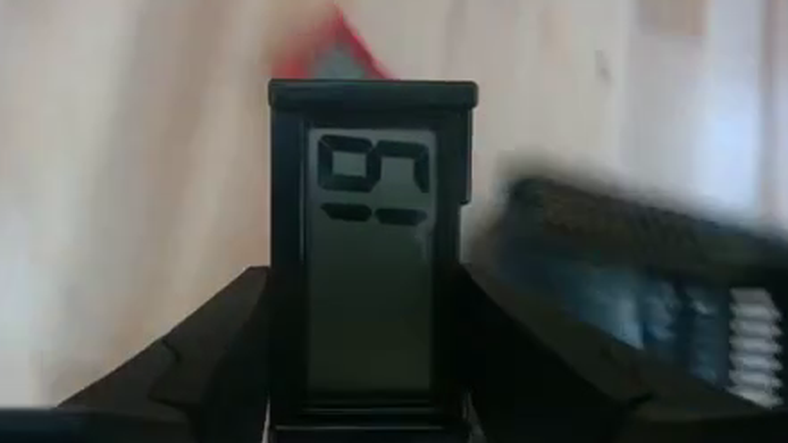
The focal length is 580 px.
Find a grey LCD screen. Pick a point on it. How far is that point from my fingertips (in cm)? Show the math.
Where the fingertips would meet: at (371, 292), depth ≈ 11.0 cm
Grey LCD screen: at (367, 250), depth ≈ 9.9 cm
Forward = object depth - fingertip depth = 9.9 - 11.0 = -1.1 cm
Right of the fingertips ≈ -0.2 cm
Down from the fingertips ≈ -0.9 cm
Distance = √(forward² + right² + down²) = √((-1.1)² + (-0.2)² + (-0.9)²) = 1.4 cm
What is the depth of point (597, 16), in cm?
27.0
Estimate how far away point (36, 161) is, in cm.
20.6
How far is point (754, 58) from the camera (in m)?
0.29
